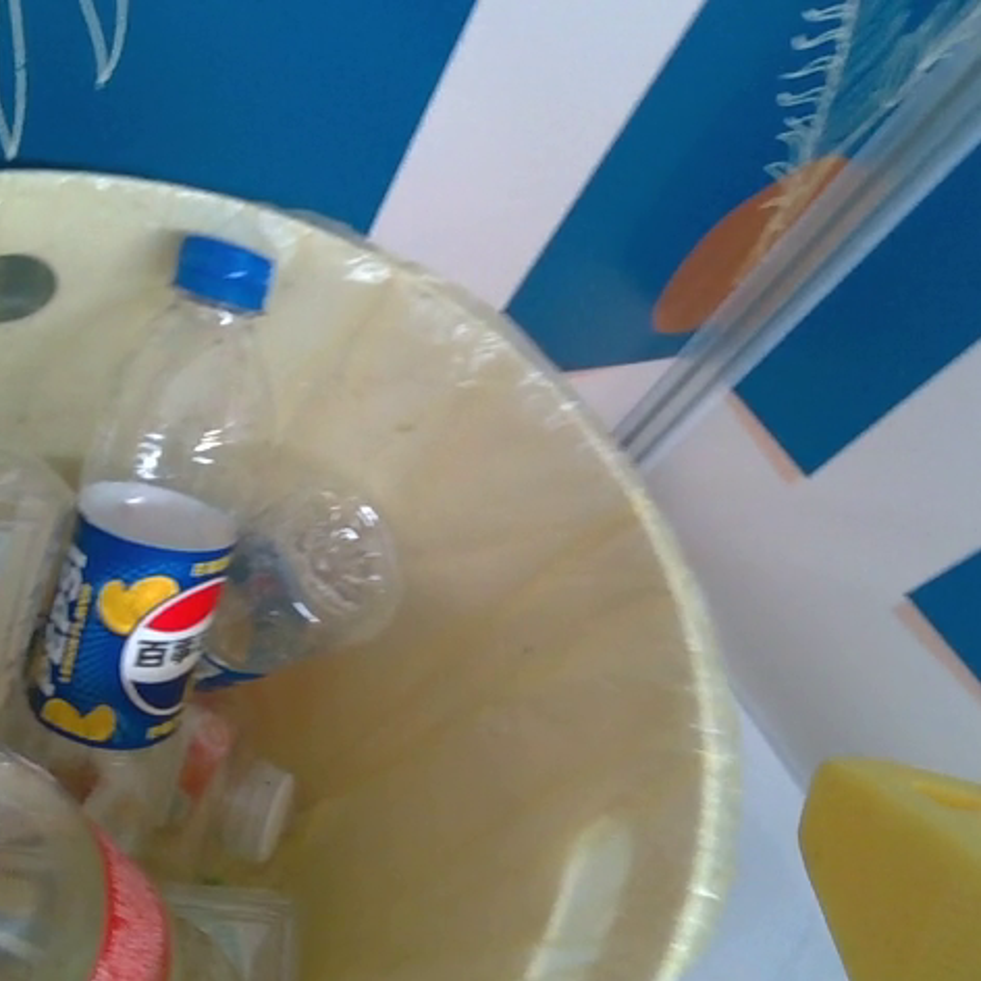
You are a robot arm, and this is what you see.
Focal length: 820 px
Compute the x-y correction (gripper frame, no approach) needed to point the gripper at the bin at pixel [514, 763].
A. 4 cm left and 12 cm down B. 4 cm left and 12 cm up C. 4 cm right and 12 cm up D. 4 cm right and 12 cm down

D. 4 cm right and 12 cm down

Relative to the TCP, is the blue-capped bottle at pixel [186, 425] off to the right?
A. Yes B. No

B. No

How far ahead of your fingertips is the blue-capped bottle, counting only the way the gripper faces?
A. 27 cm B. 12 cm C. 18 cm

C. 18 cm

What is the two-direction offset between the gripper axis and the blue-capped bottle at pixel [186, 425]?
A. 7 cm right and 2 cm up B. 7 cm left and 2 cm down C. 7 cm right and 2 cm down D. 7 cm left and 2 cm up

B. 7 cm left and 2 cm down

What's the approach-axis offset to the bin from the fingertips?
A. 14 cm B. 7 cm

A. 14 cm

